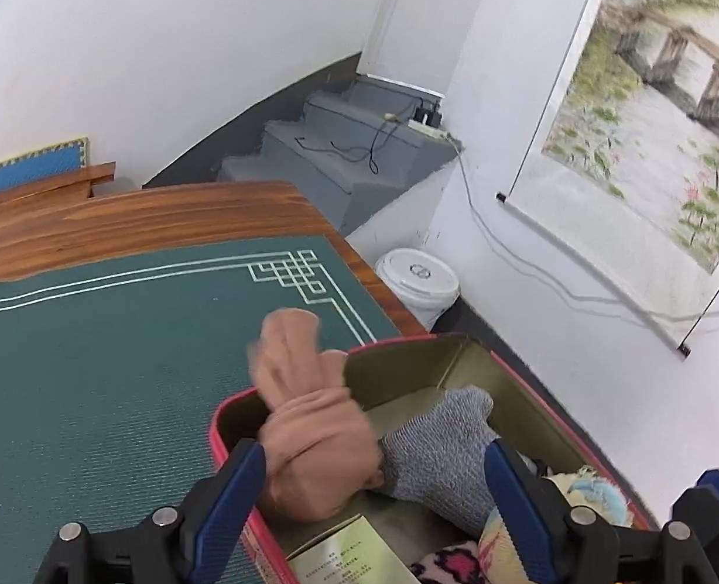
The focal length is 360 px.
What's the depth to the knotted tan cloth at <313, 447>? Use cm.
13.0 cm

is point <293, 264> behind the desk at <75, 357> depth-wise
Yes

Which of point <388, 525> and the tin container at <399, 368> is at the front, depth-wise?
Point <388, 525>

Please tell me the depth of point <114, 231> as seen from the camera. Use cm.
33.8 cm

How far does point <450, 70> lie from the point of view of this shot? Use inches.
51.6 in

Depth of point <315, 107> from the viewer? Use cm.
171.5 cm

